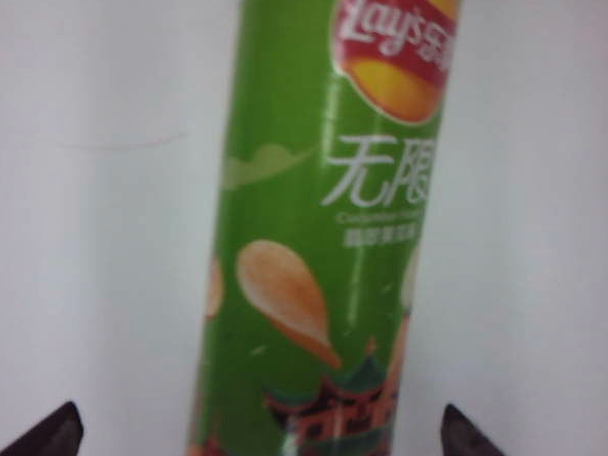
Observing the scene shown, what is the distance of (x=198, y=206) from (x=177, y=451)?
10.2cm

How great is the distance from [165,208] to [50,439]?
4.60 inches

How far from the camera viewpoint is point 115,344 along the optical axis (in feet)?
0.638

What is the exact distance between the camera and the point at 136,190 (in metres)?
0.190

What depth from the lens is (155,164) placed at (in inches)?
7.44

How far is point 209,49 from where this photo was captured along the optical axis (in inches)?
7.26

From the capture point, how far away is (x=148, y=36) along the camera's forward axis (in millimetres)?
187

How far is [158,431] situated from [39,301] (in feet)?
0.244

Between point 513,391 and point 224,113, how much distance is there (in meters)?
0.155

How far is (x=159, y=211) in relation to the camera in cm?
19.0

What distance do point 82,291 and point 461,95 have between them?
170 mm

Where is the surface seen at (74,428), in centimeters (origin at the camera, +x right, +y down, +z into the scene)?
(-4.5, 4.0, 9.2)

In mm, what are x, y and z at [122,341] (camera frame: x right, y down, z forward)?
(-75, 47, 194)

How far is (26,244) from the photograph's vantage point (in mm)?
196

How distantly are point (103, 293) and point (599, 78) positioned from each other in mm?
208

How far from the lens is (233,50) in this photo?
0.183 meters

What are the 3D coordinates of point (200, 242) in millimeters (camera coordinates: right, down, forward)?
(-42, 6, 188)

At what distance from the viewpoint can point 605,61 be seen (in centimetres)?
17.0
